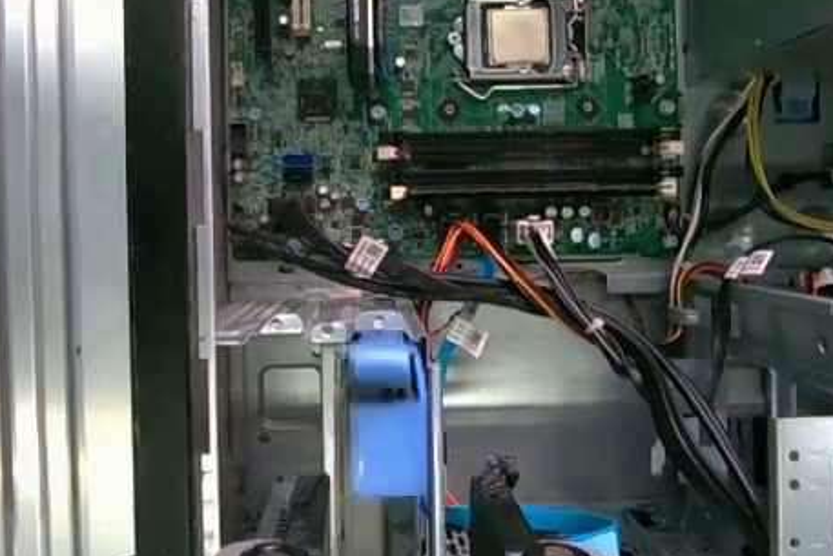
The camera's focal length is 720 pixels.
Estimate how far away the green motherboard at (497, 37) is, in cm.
39.1
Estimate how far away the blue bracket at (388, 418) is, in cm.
23.1
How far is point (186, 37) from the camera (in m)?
0.237
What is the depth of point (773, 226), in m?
0.395
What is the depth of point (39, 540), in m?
0.408
